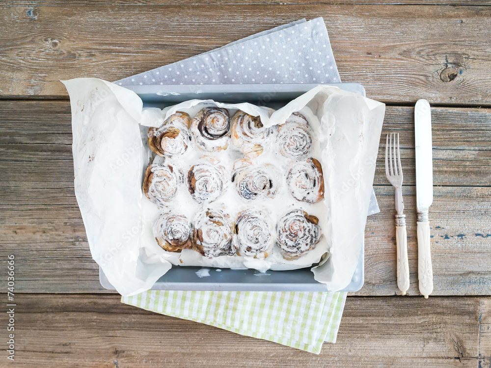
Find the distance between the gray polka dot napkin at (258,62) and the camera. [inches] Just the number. 20.9
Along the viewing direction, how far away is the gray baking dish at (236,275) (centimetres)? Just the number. 49.3
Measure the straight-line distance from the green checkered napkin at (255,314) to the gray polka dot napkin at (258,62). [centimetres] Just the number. 30.6
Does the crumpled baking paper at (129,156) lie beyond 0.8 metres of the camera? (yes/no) no
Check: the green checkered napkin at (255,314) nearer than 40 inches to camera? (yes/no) yes
